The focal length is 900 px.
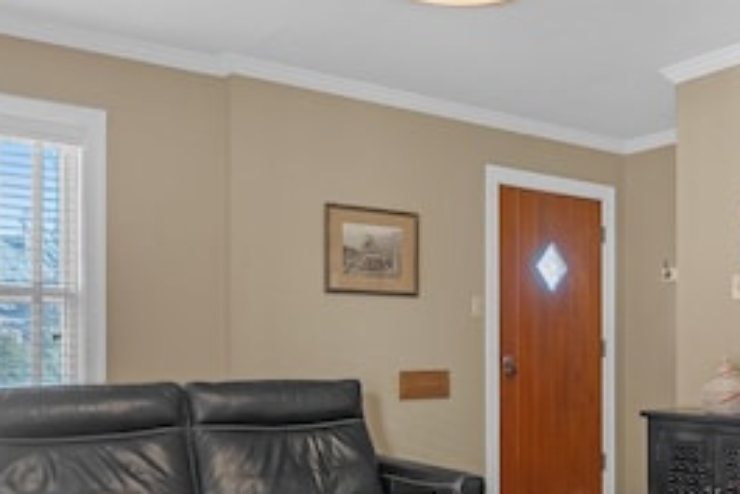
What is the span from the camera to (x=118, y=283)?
4.21 m

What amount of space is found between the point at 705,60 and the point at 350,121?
182cm

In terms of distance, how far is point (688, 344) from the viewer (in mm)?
4149

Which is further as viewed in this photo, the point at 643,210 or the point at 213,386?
the point at 643,210

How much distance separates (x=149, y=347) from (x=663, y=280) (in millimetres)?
3116

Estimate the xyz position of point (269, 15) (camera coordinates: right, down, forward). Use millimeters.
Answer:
(-393, -949, 3923)

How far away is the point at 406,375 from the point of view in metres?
4.87

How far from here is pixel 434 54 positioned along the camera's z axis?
434 cm

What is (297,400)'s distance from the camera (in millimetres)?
4031

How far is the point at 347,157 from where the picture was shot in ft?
15.7

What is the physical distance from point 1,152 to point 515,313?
2807mm

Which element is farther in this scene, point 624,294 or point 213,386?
point 624,294

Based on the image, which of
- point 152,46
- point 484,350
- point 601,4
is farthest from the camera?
point 484,350

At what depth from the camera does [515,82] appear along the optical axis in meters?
4.69

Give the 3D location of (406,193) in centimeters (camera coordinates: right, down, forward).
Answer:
(22, -28, 496)

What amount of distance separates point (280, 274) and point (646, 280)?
8.06 feet

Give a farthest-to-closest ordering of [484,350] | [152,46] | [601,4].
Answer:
[484,350] → [152,46] → [601,4]

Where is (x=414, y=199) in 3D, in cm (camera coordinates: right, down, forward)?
(26, -25, 499)

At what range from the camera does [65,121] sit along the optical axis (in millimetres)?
4177

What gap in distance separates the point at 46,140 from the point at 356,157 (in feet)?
4.82

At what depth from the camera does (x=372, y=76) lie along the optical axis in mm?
4717

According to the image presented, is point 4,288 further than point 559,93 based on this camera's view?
No

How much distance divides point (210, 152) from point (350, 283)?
0.94m
